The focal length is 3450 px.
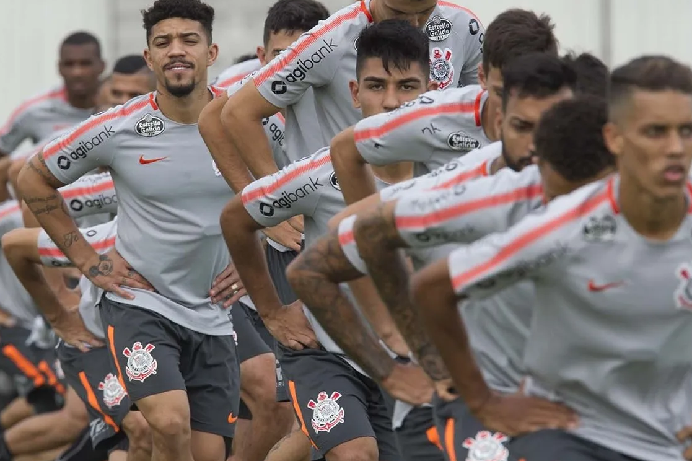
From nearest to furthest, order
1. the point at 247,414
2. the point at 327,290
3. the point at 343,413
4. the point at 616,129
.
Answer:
the point at 616,129, the point at 327,290, the point at 343,413, the point at 247,414

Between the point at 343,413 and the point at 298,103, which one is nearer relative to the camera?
the point at 343,413

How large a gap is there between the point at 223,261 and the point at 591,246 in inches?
256

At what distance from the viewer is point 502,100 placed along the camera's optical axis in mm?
9784

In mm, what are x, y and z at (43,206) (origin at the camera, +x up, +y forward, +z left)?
(105, 14823, 1299)

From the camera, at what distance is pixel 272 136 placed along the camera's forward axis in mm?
15174

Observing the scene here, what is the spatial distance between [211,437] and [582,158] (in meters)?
5.72

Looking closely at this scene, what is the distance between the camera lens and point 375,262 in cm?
956

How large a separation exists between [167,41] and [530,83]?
5.29 meters

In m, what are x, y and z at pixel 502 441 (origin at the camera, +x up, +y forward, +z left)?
(-0.55, 8.97, -0.41)

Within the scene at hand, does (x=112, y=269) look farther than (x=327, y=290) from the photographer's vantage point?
Yes

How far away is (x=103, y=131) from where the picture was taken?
14.3 metres

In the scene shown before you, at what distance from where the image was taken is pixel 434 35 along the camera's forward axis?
13693mm

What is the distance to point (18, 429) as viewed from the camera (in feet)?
69.3

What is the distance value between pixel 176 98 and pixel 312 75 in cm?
96

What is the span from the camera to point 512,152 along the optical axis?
31.1 feet

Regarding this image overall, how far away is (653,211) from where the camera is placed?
27.2 ft

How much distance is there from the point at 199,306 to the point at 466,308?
4773 millimetres

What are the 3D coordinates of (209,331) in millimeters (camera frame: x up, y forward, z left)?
(-424, 14428, 573)

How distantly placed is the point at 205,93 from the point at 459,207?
5815mm

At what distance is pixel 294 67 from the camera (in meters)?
13.7

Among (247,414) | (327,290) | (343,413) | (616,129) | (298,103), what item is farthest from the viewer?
(247,414)

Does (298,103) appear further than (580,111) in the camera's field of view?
Yes
